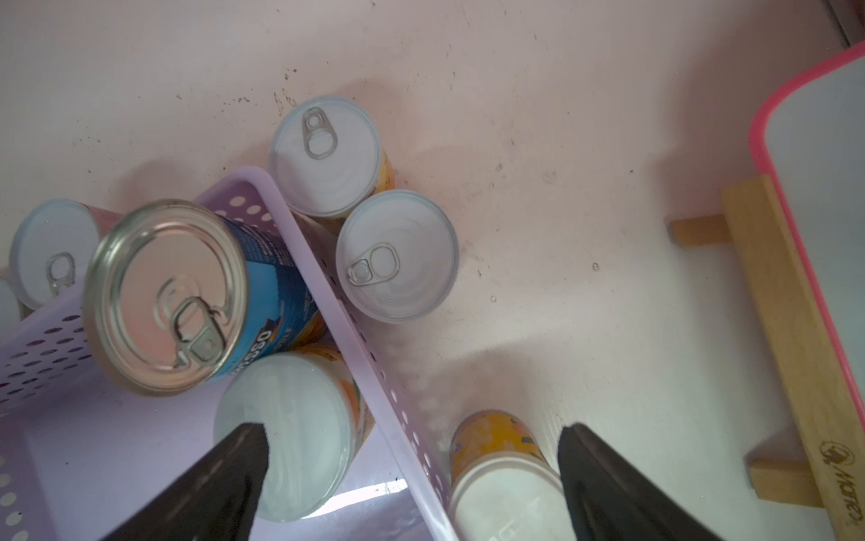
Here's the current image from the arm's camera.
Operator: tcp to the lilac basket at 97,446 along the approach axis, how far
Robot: 105 mm
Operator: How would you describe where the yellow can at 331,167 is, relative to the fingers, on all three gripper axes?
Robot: left: 58 mm, up: 55 mm, forward: 139 mm
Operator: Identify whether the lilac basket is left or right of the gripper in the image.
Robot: left
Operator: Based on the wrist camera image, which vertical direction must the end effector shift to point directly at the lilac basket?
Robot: down
